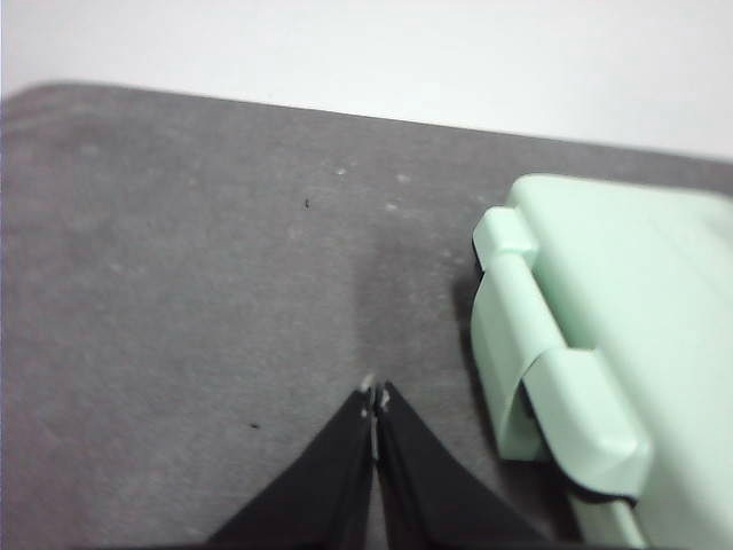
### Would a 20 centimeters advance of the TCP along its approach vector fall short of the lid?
No

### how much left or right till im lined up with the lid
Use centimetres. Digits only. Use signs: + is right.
+9.6

